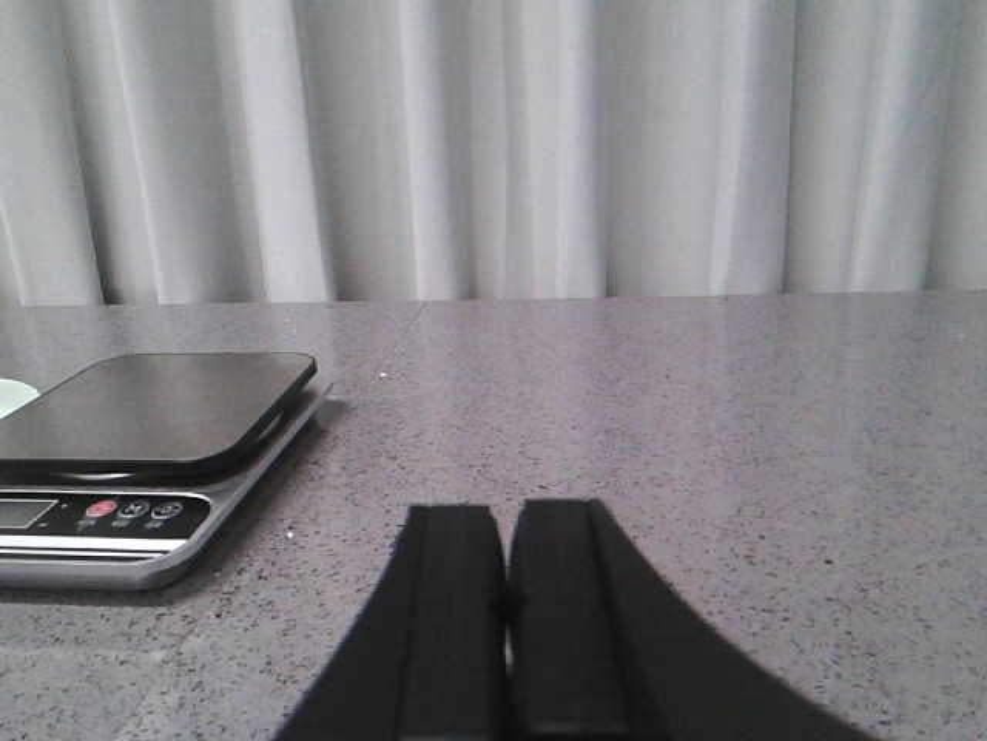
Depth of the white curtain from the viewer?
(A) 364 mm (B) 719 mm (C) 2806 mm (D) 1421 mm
B

